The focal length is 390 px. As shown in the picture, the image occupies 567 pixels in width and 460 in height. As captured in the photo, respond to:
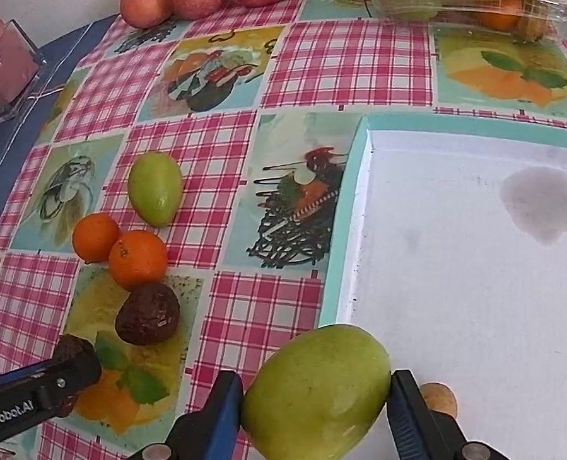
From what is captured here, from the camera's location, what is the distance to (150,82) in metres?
0.341

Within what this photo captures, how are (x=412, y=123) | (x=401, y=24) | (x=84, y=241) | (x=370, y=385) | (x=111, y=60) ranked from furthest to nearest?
1. (x=111, y=60)
2. (x=401, y=24)
3. (x=84, y=241)
4. (x=412, y=123)
5. (x=370, y=385)

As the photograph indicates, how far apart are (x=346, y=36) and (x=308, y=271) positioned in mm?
209

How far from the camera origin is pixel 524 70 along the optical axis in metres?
0.232

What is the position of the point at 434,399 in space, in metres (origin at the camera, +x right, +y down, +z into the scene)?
(0.063, 0.070, 0.143)

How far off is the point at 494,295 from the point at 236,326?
0.140m

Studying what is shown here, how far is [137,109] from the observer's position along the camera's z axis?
0.328m

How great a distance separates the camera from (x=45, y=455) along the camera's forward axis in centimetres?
20.6

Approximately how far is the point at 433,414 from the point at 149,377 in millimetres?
180

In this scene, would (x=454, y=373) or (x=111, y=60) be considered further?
(x=111, y=60)

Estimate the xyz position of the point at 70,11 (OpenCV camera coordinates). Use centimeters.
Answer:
(-34.8, -36.6, 48.8)

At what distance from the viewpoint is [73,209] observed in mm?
301

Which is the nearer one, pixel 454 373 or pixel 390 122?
pixel 454 373

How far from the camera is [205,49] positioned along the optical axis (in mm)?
340

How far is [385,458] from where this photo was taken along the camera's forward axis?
155 mm

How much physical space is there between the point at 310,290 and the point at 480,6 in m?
0.248

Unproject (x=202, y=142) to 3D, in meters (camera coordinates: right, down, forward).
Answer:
(-0.061, -0.067, 0.283)

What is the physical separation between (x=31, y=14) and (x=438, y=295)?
0.733m

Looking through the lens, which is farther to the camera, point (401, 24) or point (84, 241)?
point (401, 24)

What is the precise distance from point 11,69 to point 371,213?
544 mm

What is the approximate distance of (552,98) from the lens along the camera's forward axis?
0.213 metres

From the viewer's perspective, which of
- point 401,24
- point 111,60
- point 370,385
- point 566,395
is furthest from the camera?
point 111,60

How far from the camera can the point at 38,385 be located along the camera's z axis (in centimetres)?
13.1
